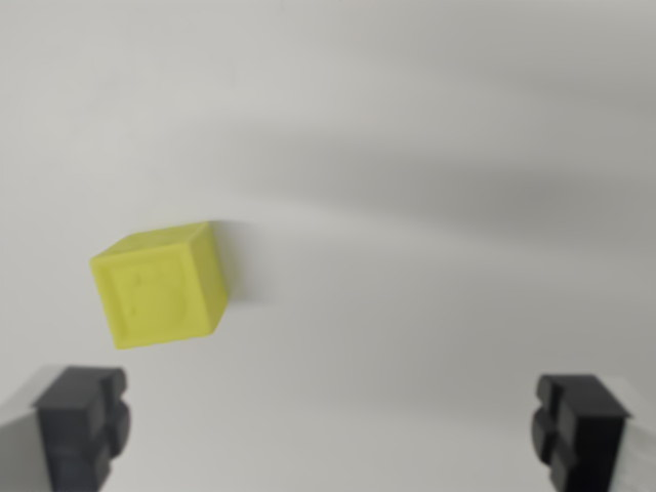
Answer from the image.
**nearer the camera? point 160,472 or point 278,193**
point 278,193

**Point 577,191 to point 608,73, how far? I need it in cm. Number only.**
7.0

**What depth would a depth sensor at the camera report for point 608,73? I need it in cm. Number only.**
30.6

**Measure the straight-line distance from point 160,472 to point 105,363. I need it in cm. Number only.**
9.0

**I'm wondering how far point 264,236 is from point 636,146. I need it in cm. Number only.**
23.4

